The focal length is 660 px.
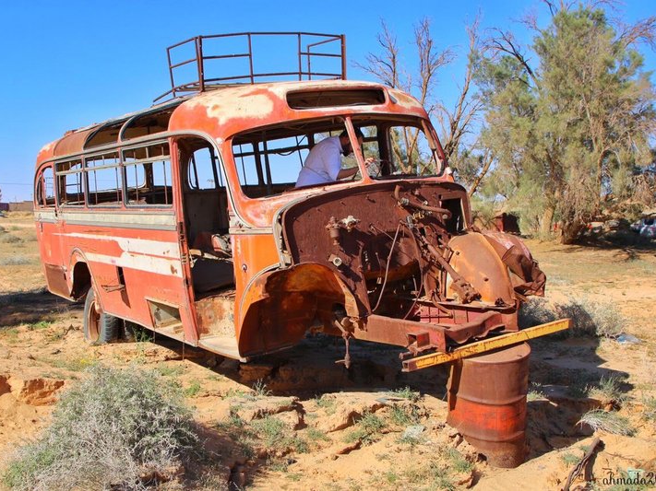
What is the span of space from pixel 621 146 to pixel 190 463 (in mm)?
19895

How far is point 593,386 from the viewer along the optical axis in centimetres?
724

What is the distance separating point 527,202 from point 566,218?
1.55 meters

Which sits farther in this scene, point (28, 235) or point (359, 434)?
point (28, 235)

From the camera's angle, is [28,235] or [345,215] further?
[28,235]

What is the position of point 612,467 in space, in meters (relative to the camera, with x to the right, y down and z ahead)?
(2.34, 1.83, 5.44)

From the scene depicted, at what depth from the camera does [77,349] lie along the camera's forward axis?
29.6 feet

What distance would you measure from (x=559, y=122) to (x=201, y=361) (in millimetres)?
16945

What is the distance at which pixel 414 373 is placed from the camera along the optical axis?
791 cm

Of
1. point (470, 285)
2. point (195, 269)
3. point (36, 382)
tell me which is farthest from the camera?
point (195, 269)

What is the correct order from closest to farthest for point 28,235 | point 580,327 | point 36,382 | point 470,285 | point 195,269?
point 470,285 < point 36,382 < point 195,269 < point 580,327 < point 28,235

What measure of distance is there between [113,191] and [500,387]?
554 centimetres

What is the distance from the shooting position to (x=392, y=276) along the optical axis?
20.1 ft

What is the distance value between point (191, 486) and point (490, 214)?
80.8 ft

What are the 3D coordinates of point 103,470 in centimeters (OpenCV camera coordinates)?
(-148, 149, 432)

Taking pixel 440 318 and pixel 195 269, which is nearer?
pixel 440 318

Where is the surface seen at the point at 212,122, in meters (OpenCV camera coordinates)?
(-1.11, -1.19, 6.27)

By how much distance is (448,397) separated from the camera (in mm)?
5631

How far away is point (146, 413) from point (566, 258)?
19.5m

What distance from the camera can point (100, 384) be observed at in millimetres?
5097

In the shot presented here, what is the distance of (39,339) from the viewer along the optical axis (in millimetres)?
9674

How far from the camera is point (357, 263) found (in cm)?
559

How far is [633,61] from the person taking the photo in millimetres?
21351
